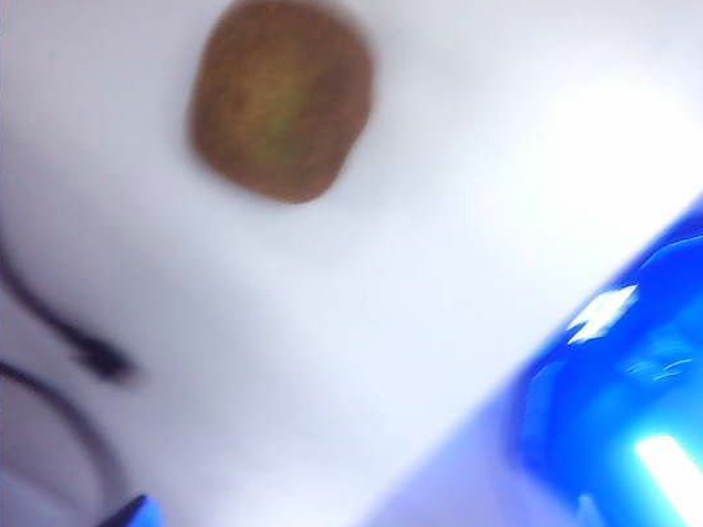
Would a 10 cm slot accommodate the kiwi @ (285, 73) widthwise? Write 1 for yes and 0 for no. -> 1
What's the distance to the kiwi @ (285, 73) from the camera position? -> Estimated at 18.1 cm.
